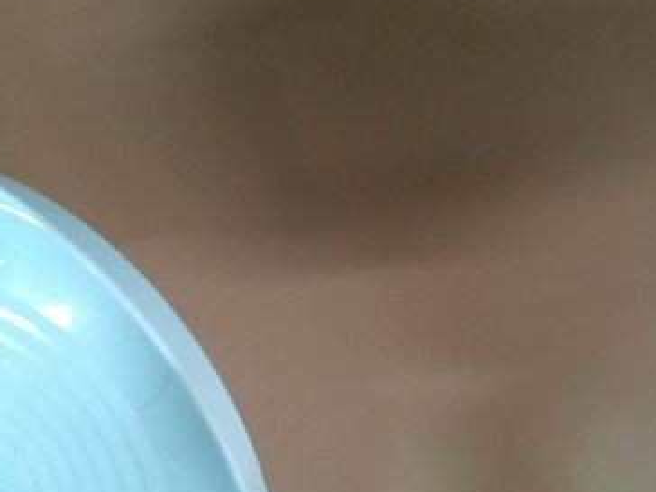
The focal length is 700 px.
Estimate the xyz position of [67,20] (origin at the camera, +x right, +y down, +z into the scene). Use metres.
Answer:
(-0.147, -0.126, 0.405)

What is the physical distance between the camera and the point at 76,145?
1.498 ft

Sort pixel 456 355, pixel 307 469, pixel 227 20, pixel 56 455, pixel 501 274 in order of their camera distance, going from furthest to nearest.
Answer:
pixel 307 469 > pixel 456 355 > pixel 501 274 > pixel 227 20 > pixel 56 455

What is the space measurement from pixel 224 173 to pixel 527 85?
189mm

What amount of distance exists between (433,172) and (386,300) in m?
0.108

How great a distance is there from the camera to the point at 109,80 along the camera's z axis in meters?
0.423

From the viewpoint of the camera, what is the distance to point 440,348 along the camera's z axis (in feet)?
1.660

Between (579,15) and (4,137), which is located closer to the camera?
(579,15)

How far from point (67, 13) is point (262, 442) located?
1.270ft

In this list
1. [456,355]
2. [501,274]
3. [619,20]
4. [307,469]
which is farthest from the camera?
[307,469]

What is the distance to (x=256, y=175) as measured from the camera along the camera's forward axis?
0.445 meters

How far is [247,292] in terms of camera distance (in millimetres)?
508

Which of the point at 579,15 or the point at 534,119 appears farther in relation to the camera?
the point at 534,119

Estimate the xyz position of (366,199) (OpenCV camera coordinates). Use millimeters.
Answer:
(24, -28, 440)

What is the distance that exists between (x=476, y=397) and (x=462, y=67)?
26.3cm

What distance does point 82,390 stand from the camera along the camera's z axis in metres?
0.163

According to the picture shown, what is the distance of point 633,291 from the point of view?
0.444 meters

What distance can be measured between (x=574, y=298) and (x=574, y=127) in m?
0.124

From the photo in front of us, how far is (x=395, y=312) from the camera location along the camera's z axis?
1.616ft

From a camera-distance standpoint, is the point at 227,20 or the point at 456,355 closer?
the point at 227,20

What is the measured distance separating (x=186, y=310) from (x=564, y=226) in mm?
280

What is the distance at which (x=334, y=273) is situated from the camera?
481 mm

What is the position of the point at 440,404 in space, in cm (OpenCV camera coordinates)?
(8.9, 12.6, 54.4)
